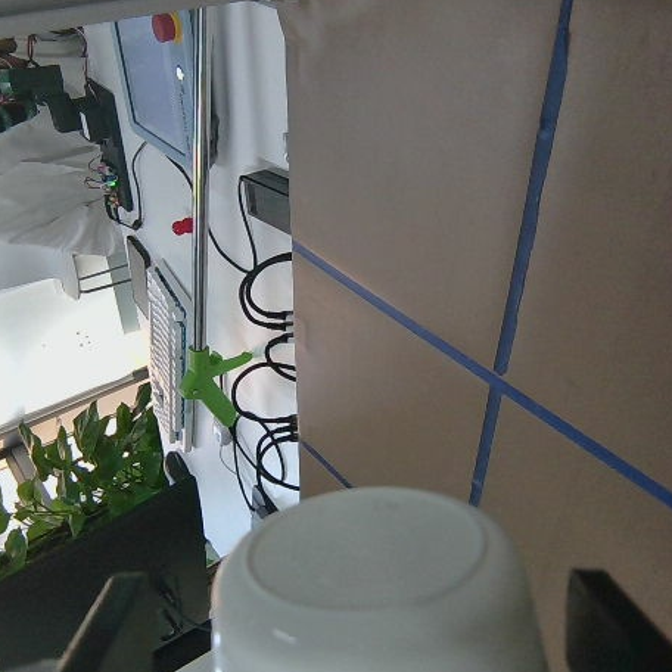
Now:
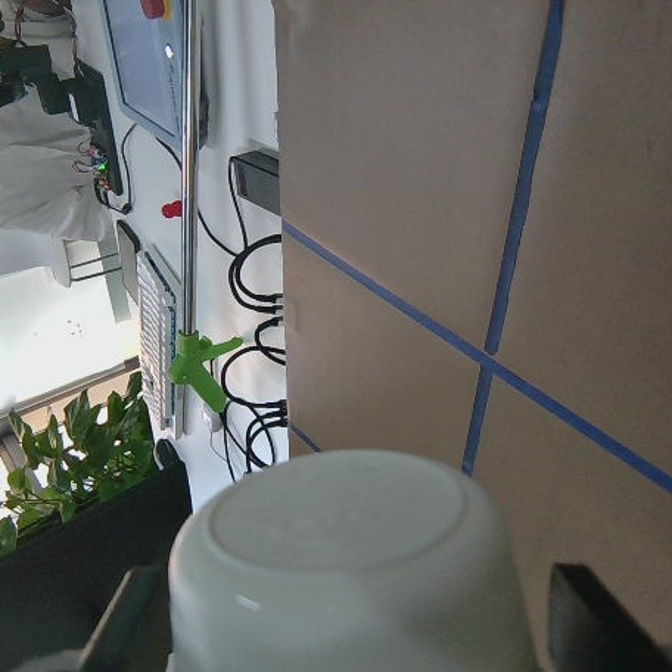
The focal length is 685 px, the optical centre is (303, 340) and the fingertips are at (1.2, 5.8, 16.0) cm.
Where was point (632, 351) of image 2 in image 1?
[640, 374]
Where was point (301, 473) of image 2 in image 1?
[328, 510]
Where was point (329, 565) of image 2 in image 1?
[359, 603]
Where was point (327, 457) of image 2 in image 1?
[352, 494]
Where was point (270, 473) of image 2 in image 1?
[300, 510]
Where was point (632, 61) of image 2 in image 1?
[637, 93]
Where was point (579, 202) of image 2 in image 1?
[586, 227]
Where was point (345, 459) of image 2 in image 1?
[369, 495]
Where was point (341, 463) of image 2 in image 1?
[365, 500]
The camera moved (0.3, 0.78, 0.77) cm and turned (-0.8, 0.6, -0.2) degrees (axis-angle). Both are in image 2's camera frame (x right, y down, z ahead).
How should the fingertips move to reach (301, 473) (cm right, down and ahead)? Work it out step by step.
In image 1: (328, 510)
Lens distortion: small
Without the rotation = (328, 510) rotated by (0.8, -0.6, 0.2) degrees = (320, 500)
Disparity in y = 500 - 473 = 27 px
Pixels from centre = 500 - 340 = 160 px
Depth = (focal length * move down - pixels from centre * move ahead) / disparity = (685 * 0.78 - 160 * 0.77) / 27 = (534.3 - 123.2) / 27 = 411.1 / 27 = 15.2 cm
Right of the camera = (x - centre x) * depth / focal length = (301 - 303) * 15.2 / 685 = 0.0 cm
Down from the camera = (y - centre y) * depth / focal length = (473 - 340) * 15.2 / 685 = 3.0 cm
From the fingertips = (right, down, depth) - fingertips = (0.0, 3.0, 15.2) - (1.2, 5.8, 16.0) = (-1.2, -2.8, -0.8) cm
Between the fingers? no
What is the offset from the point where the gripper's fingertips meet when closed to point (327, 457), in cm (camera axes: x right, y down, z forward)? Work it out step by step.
In image 1: (352, 494)
Lens distortion: small
Without the rotation = (352, 494) rotated by (0.8, -0.6, 0.2) degrees = (344, 484)
Disparity in y = 484 - 457 = 27 px
Pixels from centre = 484 - 340 = 144 px
Depth = (focal length * move down - pixels from centre * move ahead) / disparity = (685 * 0.78 - 144 * 0.77) / 27 = (534.3 - 110.88) / 27 = 423.42 / 27 = 15.7 cm
Right of the camera = (x - centre x) * depth / focal length = (327 - 303) * 15.7 / 685 = 0.6 cm
Down from the camera = (y - centre y) * depth / focal length = (457 - 340) * 15.7 / 685 = 2.7 cm
From the fingertips = (right, down, depth) - fingertips = (0.6, 2.7, 15.7) - (1.2, 5.8, 16.0) = (-0.6, -3.1, -0.3) cm
Between the fingers? no
